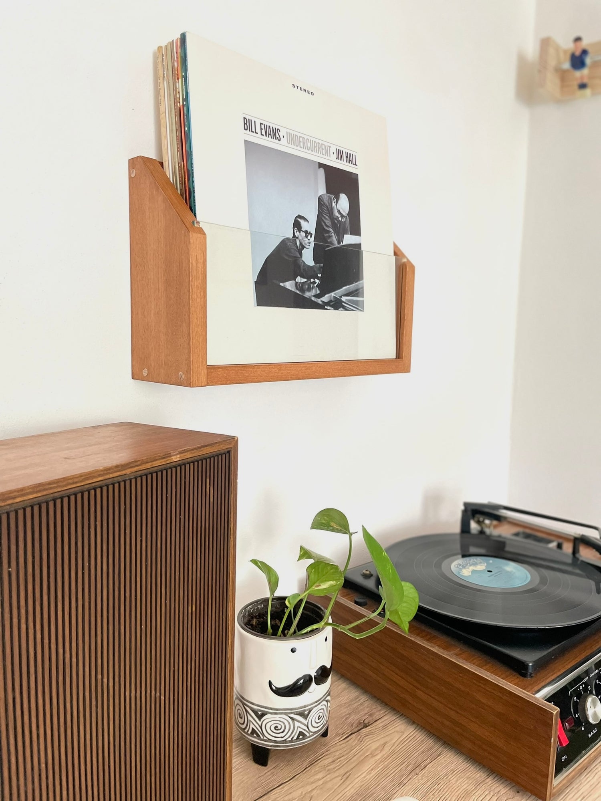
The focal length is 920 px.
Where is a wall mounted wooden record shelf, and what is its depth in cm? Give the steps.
Pixel: (186, 298)
Opposite edges: (131, 259), (408, 370)
Size in the image = sqrt((408 - 131)^2 + (370 - 259)^2) = 298 px
Real size: about 29.0 cm
Distance from the camera = focal length * real size / size in the image = 920 * 29.0 / 298 = 89.5 cm
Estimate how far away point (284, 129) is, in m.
1.000
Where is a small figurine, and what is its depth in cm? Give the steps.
Pixel: (580, 62)
Opposite edges: (577, 36), (582, 88)
Size in the image = sqrt((582 - 577)^2 + (88 - 36)^2) = 52 px
Real size: about 7.6 cm
Distance from the camera = focal length * real size / size in the image = 920 * 7.6 / 52 = 134.5 cm
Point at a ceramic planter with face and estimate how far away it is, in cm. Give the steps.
Pixel: (280, 682)
Opposite edges: (266, 763), (282, 598)
Size in the image = sqrt((282 - 266)^2 + (763 - 598)^2) = 166 px
Real size: about 17.0 cm
Distance from the camera = focal length * real size / size in the image = 920 * 17.0 / 166 = 94.2 cm
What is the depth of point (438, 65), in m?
1.275
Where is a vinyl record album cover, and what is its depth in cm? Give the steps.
Pixel: (287, 214)
Opposite edges: (242, 55), (328, 358)
Size in the image = sqrt((328 - 242)^2 + (358 - 55)^2) = 315 px
Real size: about 33.8 cm
Distance from the camera = focal length * real size / size in the image = 920 * 33.8 / 315 = 98.7 cm
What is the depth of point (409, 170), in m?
1.251
